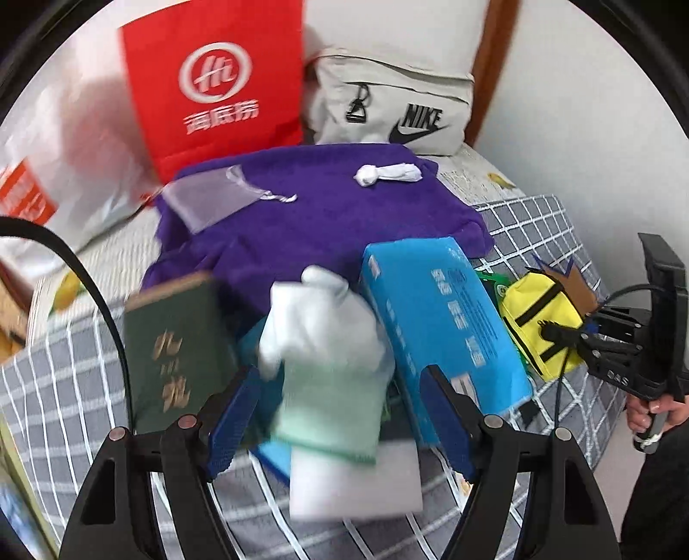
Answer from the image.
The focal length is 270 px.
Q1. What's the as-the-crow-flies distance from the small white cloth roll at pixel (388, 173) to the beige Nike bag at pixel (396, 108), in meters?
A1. Looks like 0.120 meters.

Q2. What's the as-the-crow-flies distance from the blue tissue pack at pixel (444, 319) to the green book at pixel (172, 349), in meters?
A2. Looks like 0.176 meters.

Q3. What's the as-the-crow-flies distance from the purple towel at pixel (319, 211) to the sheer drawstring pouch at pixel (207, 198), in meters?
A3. Looks like 0.130 meters.

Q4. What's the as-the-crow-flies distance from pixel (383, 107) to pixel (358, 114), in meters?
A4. Looks like 0.042 meters.

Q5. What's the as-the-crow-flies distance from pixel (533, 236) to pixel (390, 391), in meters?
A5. Looks like 0.336 meters.

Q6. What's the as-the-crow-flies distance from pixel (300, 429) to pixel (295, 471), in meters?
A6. Looks like 0.025 meters.

